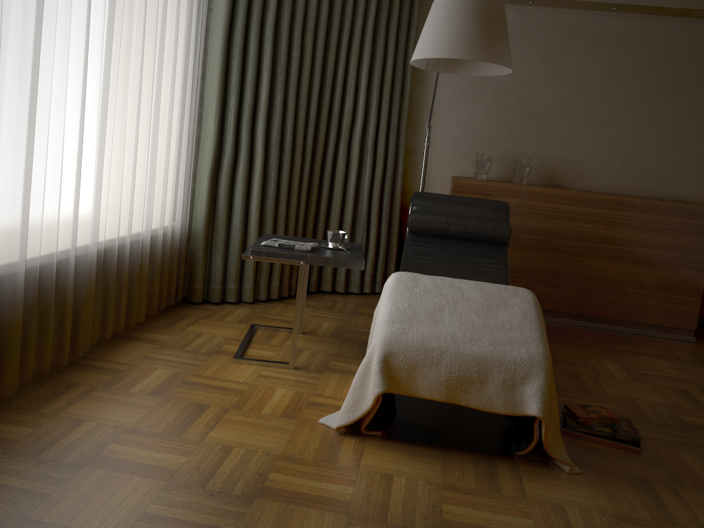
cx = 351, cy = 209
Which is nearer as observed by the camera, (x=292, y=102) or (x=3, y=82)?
(x=3, y=82)

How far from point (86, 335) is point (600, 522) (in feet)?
6.67

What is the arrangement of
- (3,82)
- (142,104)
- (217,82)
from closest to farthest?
(3,82)
(142,104)
(217,82)

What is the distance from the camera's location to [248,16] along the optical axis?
352 cm

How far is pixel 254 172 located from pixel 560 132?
2.25 metres

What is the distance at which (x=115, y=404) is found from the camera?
2.18 m

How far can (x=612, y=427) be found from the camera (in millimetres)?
2360

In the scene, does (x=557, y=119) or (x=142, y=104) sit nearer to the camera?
(x=142, y=104)

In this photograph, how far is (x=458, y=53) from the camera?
8.06 ft

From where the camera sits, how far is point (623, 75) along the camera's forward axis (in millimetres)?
4306

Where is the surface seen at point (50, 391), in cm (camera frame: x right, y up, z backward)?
(-111, -67, -223)

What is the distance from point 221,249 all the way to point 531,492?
89.1 inches

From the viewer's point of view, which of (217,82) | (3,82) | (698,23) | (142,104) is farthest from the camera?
(698,23)

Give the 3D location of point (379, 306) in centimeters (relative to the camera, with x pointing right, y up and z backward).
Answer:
(11, -38, -237)

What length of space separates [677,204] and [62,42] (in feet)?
11.9

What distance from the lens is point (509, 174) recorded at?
4471 millimetres

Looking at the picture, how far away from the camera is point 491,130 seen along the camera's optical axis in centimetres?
446

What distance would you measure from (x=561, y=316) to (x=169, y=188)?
8.75 feet

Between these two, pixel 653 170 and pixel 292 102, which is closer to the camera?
pixel 292 102

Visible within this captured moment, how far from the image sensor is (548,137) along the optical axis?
4408 millimetres

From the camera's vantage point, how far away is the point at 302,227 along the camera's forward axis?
3950mm

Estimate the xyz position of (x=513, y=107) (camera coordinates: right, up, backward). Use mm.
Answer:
(1180, 742, -4427)

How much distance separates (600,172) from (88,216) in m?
3.46
